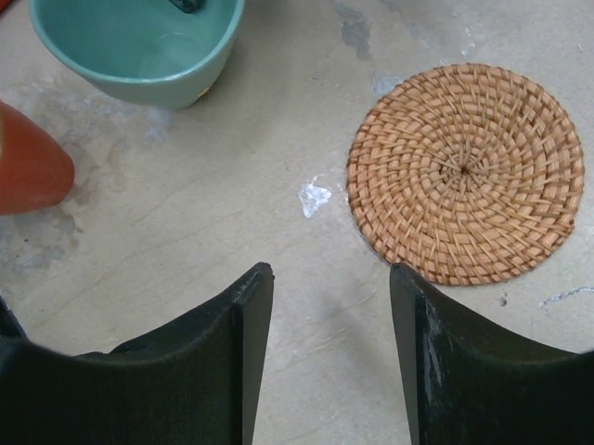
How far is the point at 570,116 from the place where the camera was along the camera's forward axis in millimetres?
174

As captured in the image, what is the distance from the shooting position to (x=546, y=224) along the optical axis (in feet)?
0.54

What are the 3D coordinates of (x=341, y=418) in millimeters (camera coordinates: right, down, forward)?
(21, 92, 186)

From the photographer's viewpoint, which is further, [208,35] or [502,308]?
[208,35]

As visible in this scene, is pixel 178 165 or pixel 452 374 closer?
pixel 452 374

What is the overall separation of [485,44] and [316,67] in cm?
8.7

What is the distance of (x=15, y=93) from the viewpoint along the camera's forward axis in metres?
0.28

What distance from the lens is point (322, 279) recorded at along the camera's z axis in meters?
0.20

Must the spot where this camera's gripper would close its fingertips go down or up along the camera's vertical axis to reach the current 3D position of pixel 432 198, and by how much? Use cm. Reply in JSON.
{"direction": "up", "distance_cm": 2.9}

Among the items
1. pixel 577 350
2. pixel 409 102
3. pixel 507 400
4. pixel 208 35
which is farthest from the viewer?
pixel 208 35

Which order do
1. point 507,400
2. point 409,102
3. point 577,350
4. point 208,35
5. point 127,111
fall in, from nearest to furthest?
point 507,400 < point 577,350 < point 409,102 < point 208,35 < point 127,111

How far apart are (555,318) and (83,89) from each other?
0.29m

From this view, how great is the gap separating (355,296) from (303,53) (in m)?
0.13

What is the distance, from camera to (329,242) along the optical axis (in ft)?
0.66

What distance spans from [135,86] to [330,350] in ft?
0.48

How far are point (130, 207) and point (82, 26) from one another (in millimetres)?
94

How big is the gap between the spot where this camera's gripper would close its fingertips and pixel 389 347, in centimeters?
6.2

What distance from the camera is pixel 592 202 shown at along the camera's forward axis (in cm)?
16.5

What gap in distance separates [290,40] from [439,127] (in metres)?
0.10

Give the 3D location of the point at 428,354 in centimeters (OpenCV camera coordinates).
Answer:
(2.9, 2.9, 8.7)

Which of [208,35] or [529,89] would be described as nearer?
[529,89]

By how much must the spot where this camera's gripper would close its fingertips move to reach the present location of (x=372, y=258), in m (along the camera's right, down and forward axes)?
(0.024, 0.000, 0.044)

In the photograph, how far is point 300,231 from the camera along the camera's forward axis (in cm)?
20.7

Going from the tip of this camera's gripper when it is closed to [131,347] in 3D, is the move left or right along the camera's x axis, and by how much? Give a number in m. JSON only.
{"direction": "left", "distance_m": 0.044}

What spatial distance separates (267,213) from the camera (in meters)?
0.21

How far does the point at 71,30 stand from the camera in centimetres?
19.3

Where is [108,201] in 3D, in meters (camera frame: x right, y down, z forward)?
(-0.110, -0.012, 0.247)
